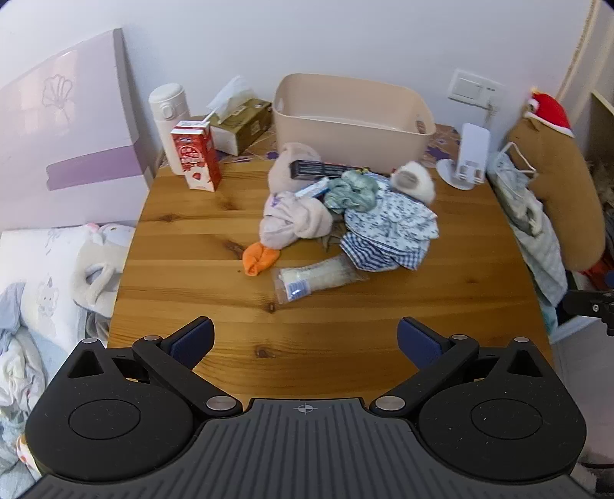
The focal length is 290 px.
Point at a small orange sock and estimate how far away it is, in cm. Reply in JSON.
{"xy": [259, 258], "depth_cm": 41.9}
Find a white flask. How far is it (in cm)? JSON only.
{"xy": [169, 122], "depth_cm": 40.6}
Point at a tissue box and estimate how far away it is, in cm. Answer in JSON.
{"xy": [241, 127], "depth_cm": 50.8}
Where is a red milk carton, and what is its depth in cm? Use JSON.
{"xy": [196, 159], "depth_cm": 44.0}
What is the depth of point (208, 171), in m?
0.46
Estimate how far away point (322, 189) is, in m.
0.43
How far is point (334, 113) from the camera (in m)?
0.58
